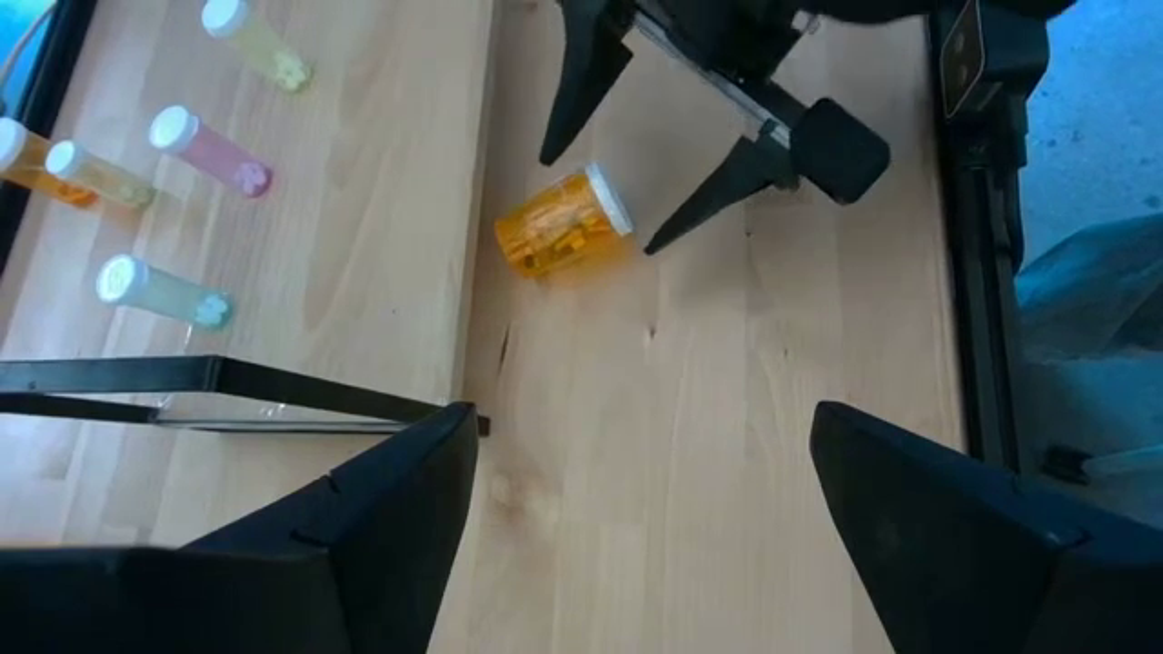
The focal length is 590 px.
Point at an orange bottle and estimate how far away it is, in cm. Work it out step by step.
Pixel: (571, 220)
Edge pixels: (505, 255), (615, 196)
Apparent span = sqrt((615 - 505)**2 + (255 - 196)**2) = 125 px
Physical span ~ 6.9 cm
Depth = focal length * physical span / apparent span = 590 * 6.9 / 125 = 32.6 cm
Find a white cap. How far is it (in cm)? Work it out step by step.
Pixel: (175, 126)
Edge pixels: (160, 148), (186, 109)
Apparent span = sqrt((186 - 160)**2 + (148 - 109)**2) = 47 px
Physical span ~ 2.6 cm
Depth = focal length * physical span / apparent span = 590 * 2.6 / 47 = 32.6 cm
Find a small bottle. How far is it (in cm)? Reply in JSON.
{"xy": [135, 284], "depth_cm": 29.9}
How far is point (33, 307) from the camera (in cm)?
47.7
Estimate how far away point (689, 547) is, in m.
0.29
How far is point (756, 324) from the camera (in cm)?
30.8
